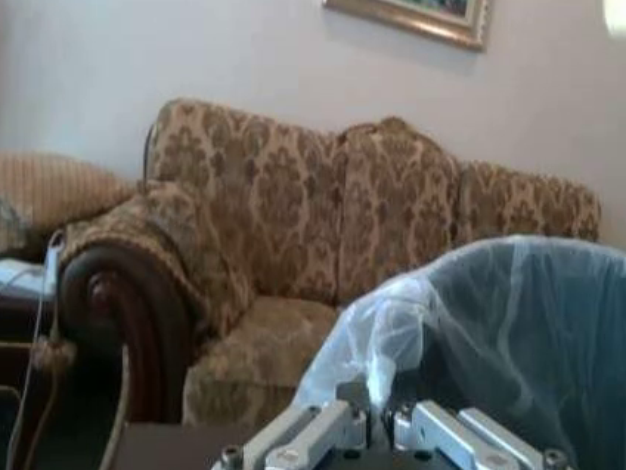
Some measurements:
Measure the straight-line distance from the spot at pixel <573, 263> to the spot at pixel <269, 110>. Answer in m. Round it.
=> 1.97 m
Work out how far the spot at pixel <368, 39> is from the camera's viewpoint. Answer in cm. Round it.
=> 221 cm
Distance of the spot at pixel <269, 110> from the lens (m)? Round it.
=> 2.17 m
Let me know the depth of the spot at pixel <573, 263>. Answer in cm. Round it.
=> 27 cm
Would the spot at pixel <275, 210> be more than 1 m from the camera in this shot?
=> yes
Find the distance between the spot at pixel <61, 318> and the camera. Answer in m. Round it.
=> 1.27 m
